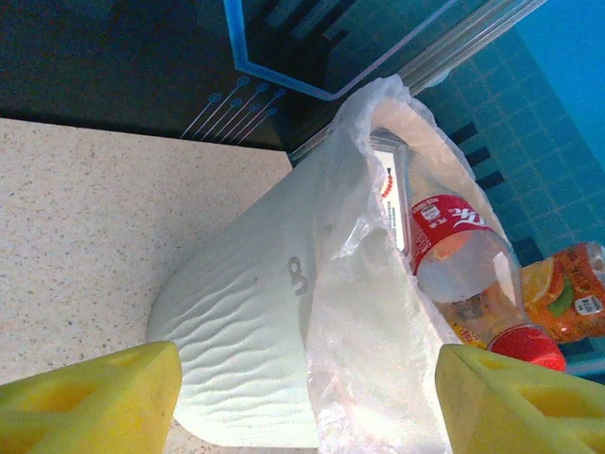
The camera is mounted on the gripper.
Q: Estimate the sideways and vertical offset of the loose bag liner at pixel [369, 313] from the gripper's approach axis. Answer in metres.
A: 0.030 right, then 0.046 down
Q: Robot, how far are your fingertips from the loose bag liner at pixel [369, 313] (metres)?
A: 0.091
